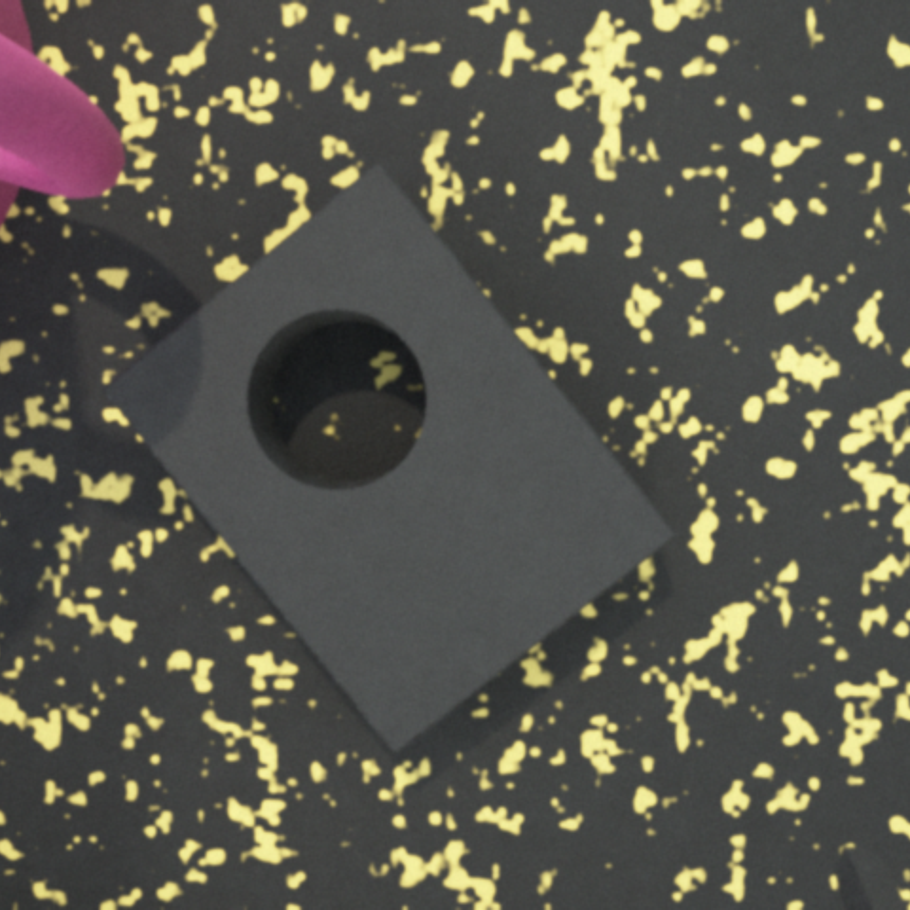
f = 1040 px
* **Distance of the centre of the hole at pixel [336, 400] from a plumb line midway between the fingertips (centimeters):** 4.8
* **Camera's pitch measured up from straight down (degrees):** 3
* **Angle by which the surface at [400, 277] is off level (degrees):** 0
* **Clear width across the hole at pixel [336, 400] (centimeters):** 2.6
